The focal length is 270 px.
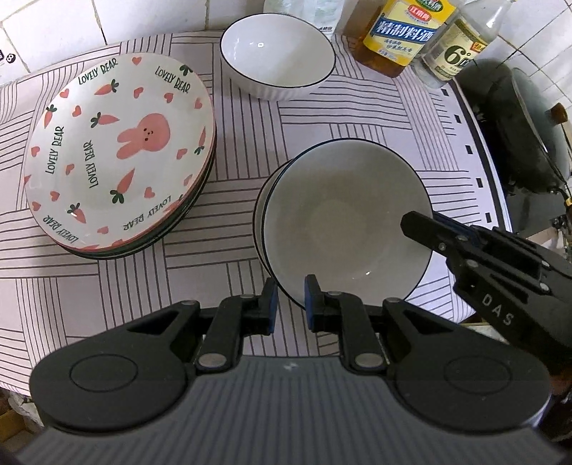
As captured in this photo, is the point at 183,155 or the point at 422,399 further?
the point at 183,155

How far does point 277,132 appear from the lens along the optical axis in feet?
0.880

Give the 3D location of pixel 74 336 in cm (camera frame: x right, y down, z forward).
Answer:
(-20.5, 10.5, 17.7)

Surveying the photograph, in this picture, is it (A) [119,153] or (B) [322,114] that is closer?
(A) [119,153]

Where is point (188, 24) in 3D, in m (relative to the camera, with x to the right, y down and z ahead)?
(-0.136, -0.269, 0.266)

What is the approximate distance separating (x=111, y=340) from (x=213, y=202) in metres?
0.185

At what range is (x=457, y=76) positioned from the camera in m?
0.436

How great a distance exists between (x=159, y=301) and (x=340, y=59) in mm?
363

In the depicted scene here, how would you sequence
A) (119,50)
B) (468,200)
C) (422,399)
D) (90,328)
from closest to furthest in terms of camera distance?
(422,399)
(90,328)
(119,50)
(468,200)

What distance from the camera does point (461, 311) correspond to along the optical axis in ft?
0.914

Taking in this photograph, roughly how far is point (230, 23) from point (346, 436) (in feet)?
1.346

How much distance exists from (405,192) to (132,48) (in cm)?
35.8

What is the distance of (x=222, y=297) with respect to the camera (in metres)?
0.222

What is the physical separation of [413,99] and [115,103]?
386mm

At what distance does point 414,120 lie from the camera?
32.7cm

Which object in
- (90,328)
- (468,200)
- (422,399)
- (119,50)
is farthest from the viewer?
(468,200)

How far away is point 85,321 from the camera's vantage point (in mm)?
184

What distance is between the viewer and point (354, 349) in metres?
0.065

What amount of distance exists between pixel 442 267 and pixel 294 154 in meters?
0.220

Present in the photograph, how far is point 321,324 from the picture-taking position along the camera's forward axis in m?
0.097

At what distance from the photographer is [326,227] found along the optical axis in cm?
20.3

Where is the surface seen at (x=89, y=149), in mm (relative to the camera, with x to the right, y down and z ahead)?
(-191, -73, 197)
